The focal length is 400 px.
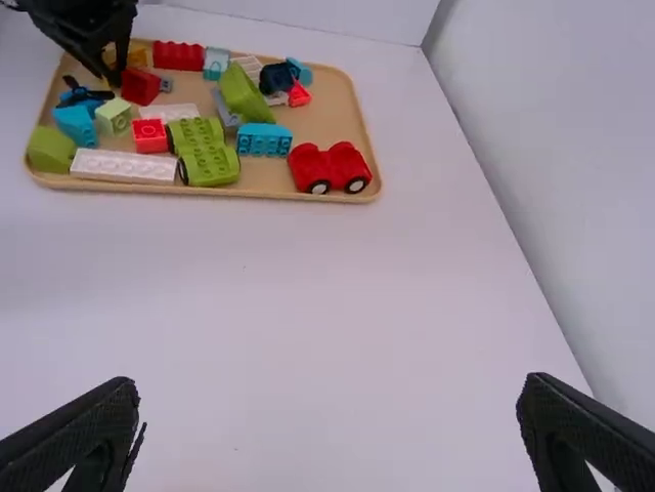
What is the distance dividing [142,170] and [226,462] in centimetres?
28.7

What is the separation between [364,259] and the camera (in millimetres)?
436

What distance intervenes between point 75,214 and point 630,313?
1.831 ft

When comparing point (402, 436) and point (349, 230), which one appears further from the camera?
point (349, 230)

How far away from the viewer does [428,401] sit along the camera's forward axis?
1.190 feet

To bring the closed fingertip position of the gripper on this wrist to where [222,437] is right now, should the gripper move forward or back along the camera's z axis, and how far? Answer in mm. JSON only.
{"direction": "forward", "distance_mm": 210}

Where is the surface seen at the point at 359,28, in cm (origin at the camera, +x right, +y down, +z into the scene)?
(5.5, -39.4, 70.7)

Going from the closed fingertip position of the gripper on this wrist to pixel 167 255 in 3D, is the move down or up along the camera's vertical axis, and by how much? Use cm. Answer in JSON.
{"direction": "up", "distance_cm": 3.0}

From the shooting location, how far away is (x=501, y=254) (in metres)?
0.495

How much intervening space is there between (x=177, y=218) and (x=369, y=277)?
0.678ft

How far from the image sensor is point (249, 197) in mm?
444

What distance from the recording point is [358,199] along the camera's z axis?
0.469 m

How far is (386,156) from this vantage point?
545mm

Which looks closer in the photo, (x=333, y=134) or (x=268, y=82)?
(x=268, y=82)

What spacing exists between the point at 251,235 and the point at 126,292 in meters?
0.129

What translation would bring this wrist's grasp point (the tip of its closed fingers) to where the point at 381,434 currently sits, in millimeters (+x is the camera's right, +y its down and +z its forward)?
(43, 119, 241)

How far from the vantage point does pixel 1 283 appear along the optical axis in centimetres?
32.8

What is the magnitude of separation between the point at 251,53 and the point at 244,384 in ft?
1.513

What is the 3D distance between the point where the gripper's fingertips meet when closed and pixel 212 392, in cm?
25.8

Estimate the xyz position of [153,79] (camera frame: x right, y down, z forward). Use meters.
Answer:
(-0.207, -0.202, 0.469)

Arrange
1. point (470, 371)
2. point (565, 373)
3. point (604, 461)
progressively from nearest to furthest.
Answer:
1. point (604, 461)
2. point (470, 371)
3. point (565, 373)

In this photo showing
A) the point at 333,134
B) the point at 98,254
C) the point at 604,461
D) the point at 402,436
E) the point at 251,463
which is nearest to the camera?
the point at 604,461

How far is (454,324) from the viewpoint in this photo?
1.370 ft

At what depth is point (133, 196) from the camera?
1.339 feet

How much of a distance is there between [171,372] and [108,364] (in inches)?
1.89

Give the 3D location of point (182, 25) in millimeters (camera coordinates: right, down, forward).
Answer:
(-223, -343, 606)
